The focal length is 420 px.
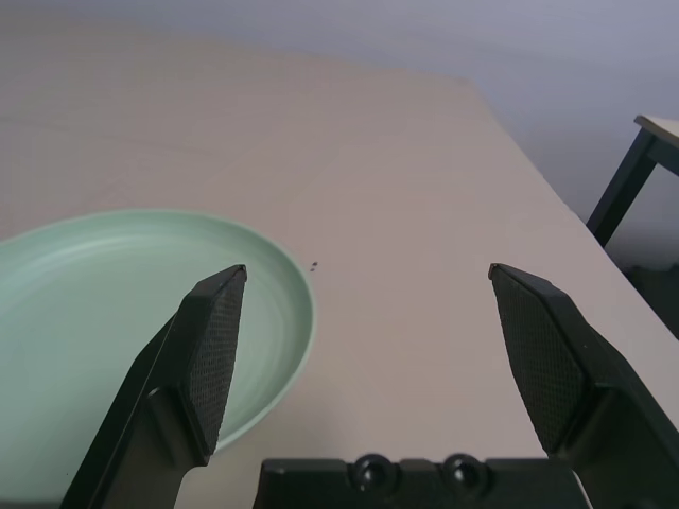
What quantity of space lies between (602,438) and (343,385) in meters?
0.155

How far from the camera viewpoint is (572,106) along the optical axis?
865 millimetres

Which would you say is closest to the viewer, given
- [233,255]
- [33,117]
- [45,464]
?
[45,464]

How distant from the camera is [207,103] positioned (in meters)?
0.527

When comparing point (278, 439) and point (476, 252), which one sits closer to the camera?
point (278, 439)

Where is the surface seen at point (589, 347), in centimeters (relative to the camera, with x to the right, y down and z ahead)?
(5.1, 1.9, 8.3)

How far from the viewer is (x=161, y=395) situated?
0.077m

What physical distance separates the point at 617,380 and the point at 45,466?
0.660ft

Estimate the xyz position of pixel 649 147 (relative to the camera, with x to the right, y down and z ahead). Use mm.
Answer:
(509, -171, 666)

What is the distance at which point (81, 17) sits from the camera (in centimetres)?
76.0

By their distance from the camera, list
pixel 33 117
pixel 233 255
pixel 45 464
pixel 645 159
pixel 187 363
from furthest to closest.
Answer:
1. pixel 645 159
2. pixel 33 117
3. pixel 233 255
4. pixel 45 464
5. pixel 187 363

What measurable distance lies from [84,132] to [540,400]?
1.570ft

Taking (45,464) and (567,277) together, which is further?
(567,277)

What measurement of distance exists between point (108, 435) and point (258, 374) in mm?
150

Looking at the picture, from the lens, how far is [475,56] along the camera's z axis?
2.655 ft

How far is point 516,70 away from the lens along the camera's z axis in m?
0.825

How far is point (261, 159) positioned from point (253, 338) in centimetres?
24.0

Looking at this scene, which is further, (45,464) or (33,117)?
(33,117)

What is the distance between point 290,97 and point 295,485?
0.585 m

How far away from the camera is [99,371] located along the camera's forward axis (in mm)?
206

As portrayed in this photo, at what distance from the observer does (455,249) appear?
1.099 ft

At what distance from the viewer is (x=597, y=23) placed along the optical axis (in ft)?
2.560

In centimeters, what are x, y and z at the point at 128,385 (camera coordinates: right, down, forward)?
(-3.9, 2.5, 7.8)
